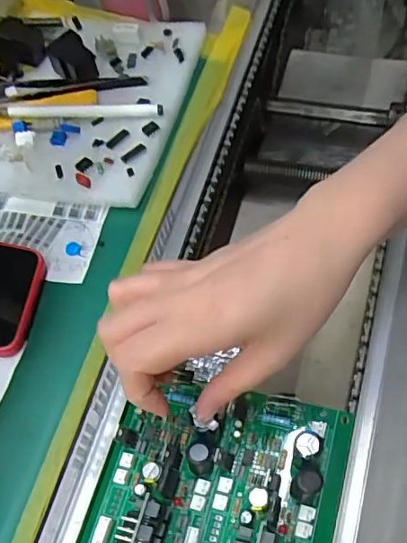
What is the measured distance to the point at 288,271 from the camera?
8.95 inches

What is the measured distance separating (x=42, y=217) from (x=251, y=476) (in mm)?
237

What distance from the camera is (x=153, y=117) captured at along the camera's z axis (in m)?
0.410

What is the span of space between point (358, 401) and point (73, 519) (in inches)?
7.09

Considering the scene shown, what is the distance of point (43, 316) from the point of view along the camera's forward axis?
34.0 cm

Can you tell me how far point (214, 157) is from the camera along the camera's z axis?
41.5 centimetres

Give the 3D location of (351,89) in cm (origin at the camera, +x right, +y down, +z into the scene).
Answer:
(16.7, -18.9, 61.7)

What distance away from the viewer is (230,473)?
0.269m

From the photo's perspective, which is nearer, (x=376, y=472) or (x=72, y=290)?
(x=376, y=472)

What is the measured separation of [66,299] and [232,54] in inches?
9.83

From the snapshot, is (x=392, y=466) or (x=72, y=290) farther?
(x=72, y=290)

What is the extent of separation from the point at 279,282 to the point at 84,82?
28.4 centimetres

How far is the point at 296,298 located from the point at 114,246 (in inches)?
6.86

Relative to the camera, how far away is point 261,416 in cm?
28.7

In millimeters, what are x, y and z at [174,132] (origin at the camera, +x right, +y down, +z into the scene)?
(-19, -93, 407)

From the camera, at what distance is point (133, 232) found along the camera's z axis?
1.199ft

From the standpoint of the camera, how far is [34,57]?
465 mm

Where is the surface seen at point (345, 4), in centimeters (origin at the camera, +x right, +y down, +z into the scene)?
(17.4, -30.2, 69.1)

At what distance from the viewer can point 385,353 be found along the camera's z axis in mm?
295

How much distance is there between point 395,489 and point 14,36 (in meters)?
0.433
